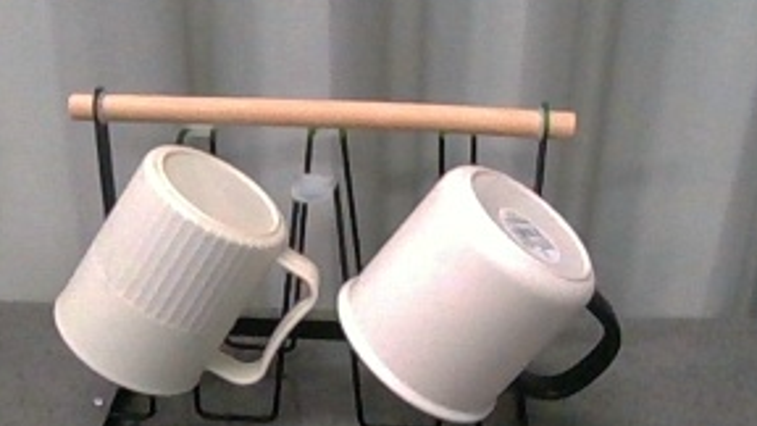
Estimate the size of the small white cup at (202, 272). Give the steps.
True size ≈ 11.4 cm
Opposite edges: (131, 387), (256, 186)
Size in the image = √((256 − 131)² + (387 − 186)²) = 237 px
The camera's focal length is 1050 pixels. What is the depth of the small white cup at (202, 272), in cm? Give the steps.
Distance from the camera = focal length × true size ÷ size in the image = 1050 × 11.4 ÷ 237 = 50.5 cm
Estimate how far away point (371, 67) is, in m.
0.646
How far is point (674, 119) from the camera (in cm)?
64.8
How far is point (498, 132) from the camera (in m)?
0.506
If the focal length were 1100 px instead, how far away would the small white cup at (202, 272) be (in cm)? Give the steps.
Distance from the camera = focal length × true size ÷ size in the image = 1100 × 11.4 ÷ 237 = 52.9 cm
